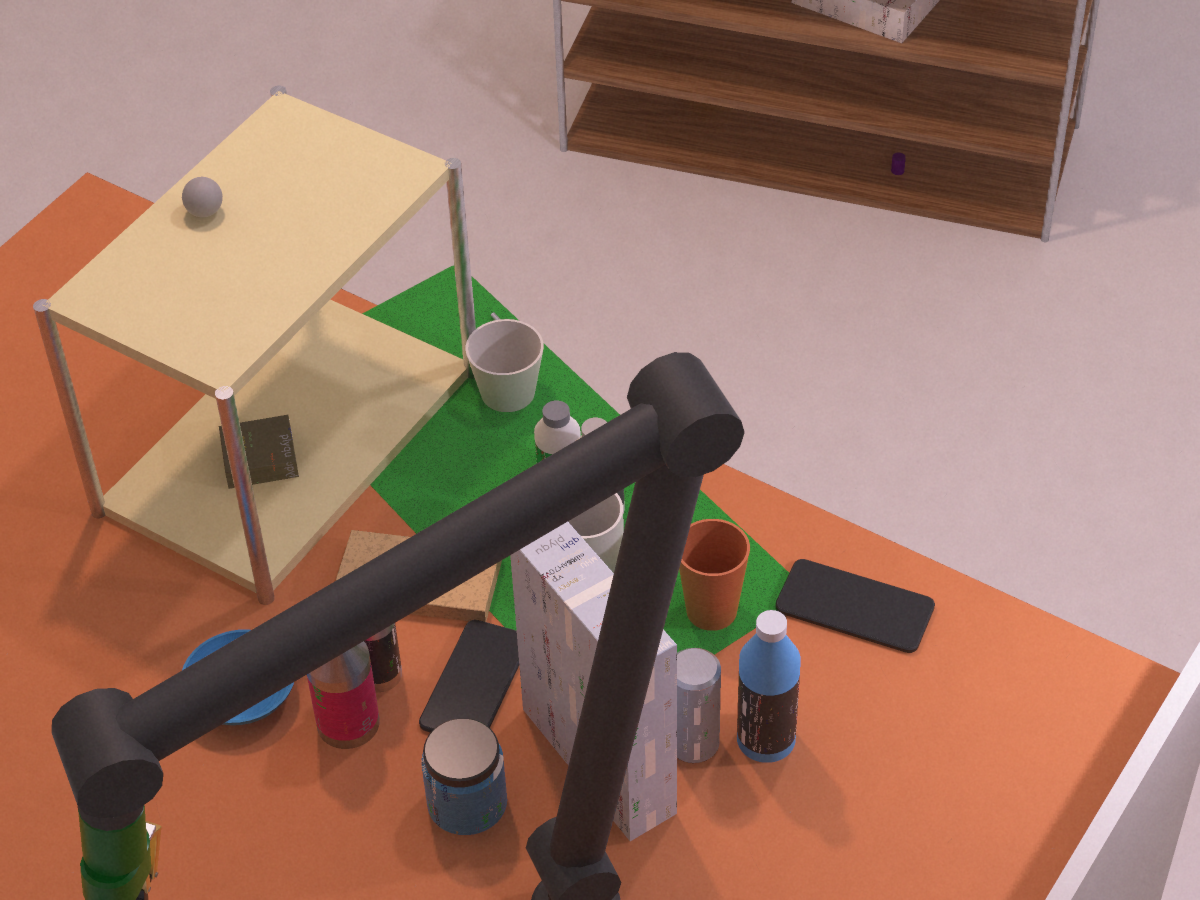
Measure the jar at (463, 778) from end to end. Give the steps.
Actual size ~ 11.7 cm
Opposite edges: (457, 719), (470, 834)
Apparent size = sqrt((470 - 457)**2 + (834 - 719)**2) = 116 px
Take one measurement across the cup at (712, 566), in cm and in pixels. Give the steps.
Actual size ~ 12.2 cm
Opposite edges: (700, 628), (722, 520)
Apparent size = sqrt((722 - 700)**2 + (628 - 520)**2) = 110 px
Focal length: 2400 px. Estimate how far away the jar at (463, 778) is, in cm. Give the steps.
Distance = focal length * actual size / apparent size = 2400 * 11.7 / 116 = 242.1 cm
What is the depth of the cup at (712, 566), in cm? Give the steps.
Distance = focal length * actual size / apparent size = 2400 * 12.2 / 110 = 266.2 cm
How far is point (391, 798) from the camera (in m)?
2.449
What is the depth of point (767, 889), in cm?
236.7
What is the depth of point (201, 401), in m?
2.804
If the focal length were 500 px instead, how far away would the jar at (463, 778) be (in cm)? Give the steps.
Distance = focal length * actual size / apparent size = 500 * 11.7 / 116 = 50.4 cm
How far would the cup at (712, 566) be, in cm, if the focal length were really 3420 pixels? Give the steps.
Distance = focal length * actual size / apparent size = 3420 * 12.2 / 110 = 379.3 cm
